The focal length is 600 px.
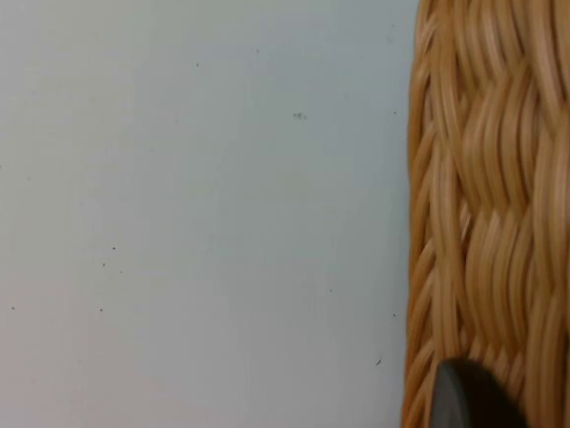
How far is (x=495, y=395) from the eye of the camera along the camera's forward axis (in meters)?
0.099

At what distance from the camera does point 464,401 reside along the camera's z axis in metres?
0.097

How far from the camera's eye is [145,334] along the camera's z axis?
191 millimetres

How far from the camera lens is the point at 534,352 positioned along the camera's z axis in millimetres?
107

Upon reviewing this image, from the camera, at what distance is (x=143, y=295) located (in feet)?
0.625

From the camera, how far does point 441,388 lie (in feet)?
0.371

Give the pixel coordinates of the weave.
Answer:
[501,229]

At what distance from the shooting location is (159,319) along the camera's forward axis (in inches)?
7.57

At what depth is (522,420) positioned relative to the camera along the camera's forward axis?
0.091m
